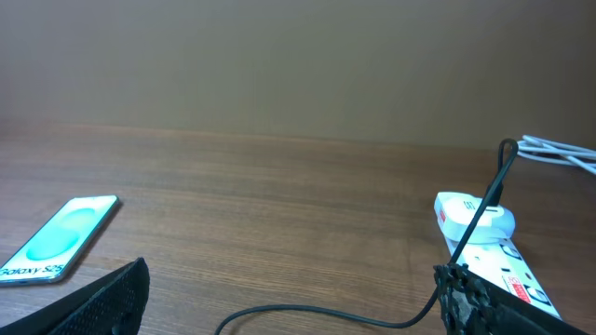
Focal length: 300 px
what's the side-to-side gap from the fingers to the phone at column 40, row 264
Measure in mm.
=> Roughly 271 millimetres left for the phone at column 40, row 264.
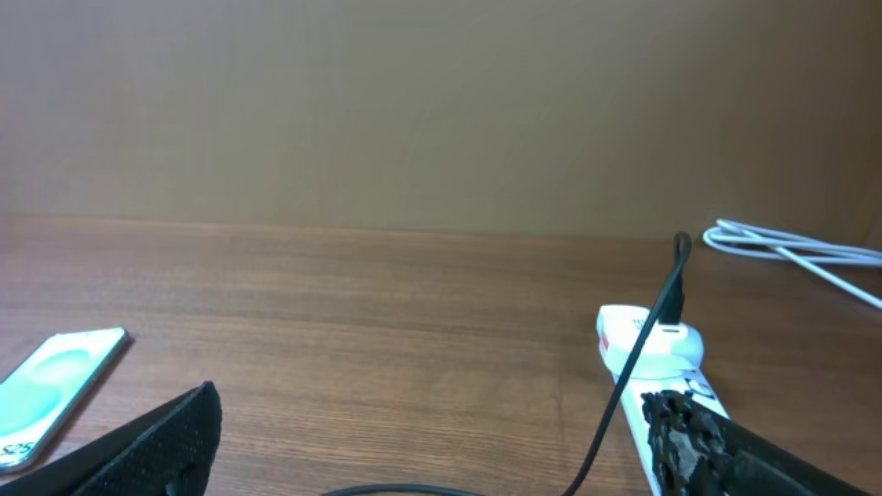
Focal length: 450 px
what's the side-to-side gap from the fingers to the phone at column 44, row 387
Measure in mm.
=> Roughly 308 millimetres left for the phone at column 44, row 387.
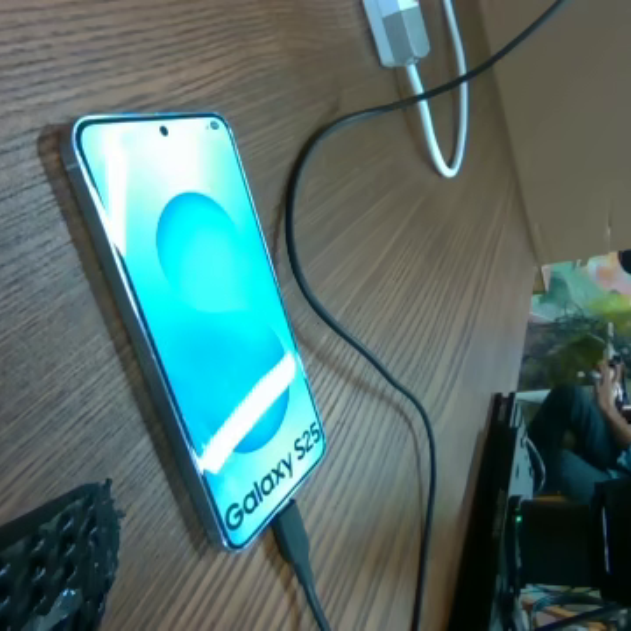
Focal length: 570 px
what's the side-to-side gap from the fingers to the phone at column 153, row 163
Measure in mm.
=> Roughly 75 millimetres left for the phone at column 153, row 163.
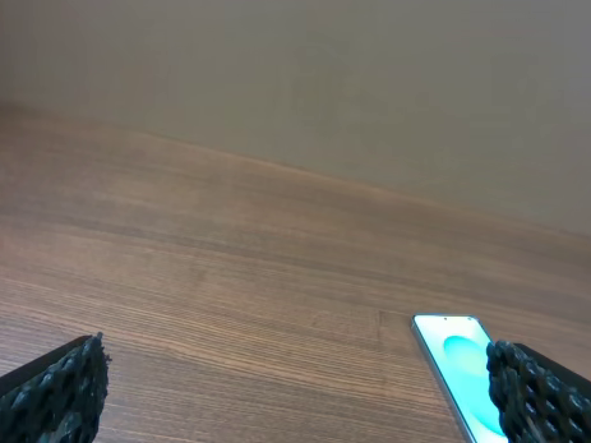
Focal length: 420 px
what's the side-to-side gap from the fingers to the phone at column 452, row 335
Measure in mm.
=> Roughly 131 millimetres right for the phone at column 452, row 335.
